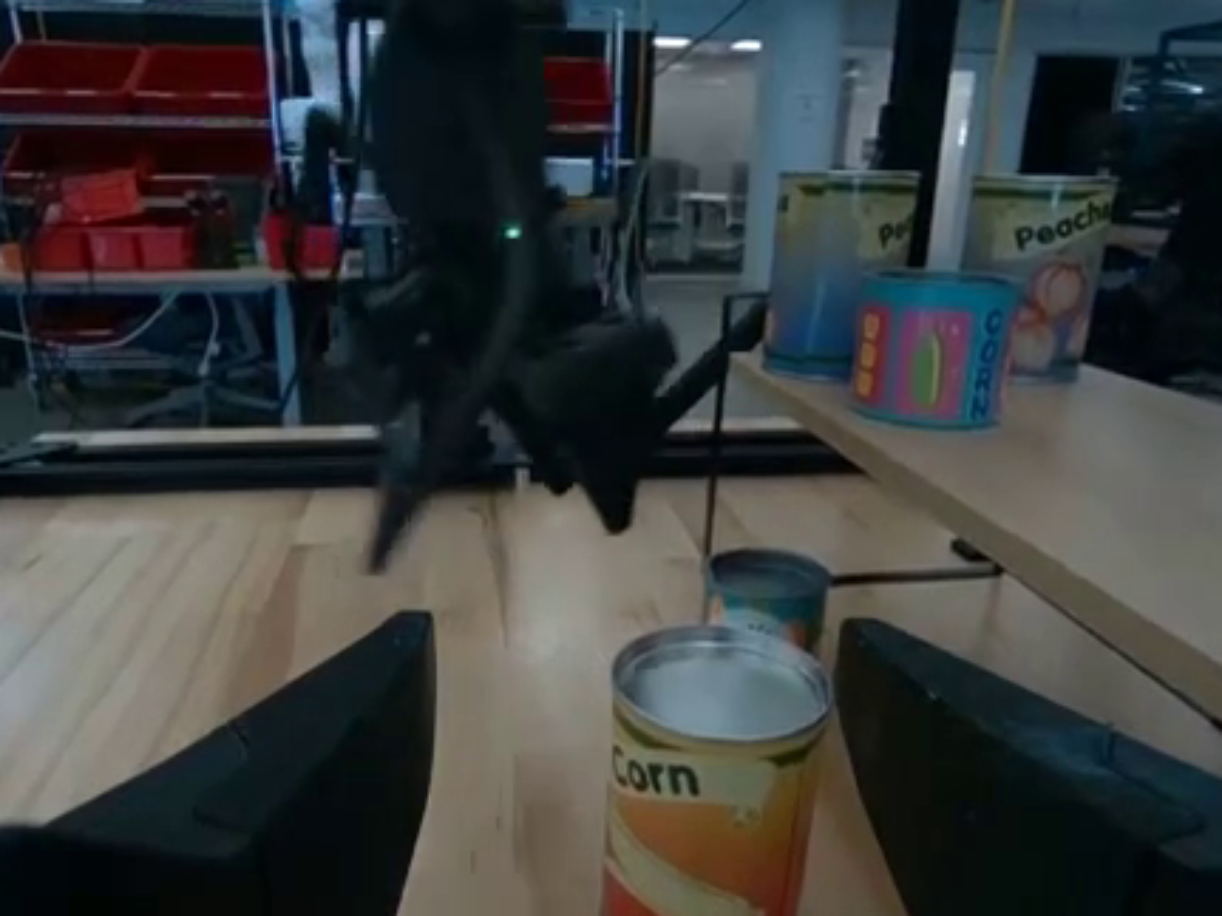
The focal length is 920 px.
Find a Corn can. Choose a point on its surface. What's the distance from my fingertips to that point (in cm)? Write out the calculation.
Where the fingertips would meet: pixel (659, 668), depth: about 11.0 cm
Corn can: pixel (715, 815), depth: about 26.8 cm
Ahead = object depth - fingertip depth = 26.8 - 11.0 = 15.8 cm
Right of the fingertips: about 3.1 cm
Down from the fingertips: about 7.1 cm
Distance = sqrt(ahead^2 + right^2 + down^2) = sqrt(15.8^2 + 3.1^2 + 7.1^2) = 17.6 cm
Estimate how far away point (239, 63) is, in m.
3.715
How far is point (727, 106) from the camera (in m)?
4.022
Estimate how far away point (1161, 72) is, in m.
3.774
